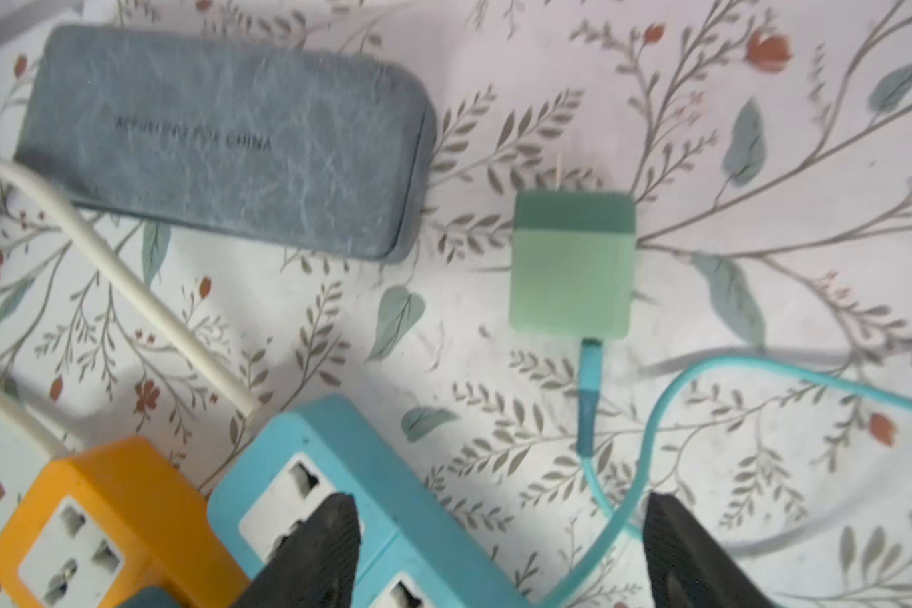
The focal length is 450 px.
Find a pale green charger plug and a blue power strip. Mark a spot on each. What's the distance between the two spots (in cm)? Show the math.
Pale green charger plug: pixel (575, 231), depth ≈ 14.8 cm
Blue power strip: pixel (415, 545), depth ≈ 14.6 cm
Gap in the image plane ≈ 10.9 cm
Depth gap = 14.8 - 14.6 = 0.2 cm
Straight-line distance = √(gap in the image plane² + depth gap²) = √(10.9² + 0.2²) = 10.9 cm
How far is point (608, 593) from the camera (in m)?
0.16
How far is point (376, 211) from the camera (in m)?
0.16
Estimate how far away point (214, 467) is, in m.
0.19
